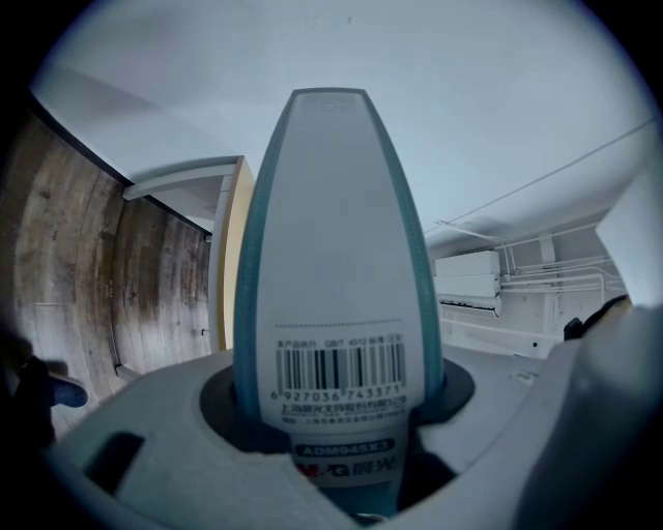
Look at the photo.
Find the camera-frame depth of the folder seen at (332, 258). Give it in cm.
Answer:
The depth of the folder seen at (332, 258) is 6.8 centimetres.
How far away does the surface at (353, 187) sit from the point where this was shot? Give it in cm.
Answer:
In this image, the depth of the surface at (353, 187) is roughly 8.1 centimetres.
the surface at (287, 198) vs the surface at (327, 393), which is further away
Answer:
Between the surface at (287, 198) and the surface at (327, 393), the one lying at greater depth is the surface at (287, 198).
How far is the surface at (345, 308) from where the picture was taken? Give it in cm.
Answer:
The camera is separated from the surface at (345, 308) by 6.2 centimetres.
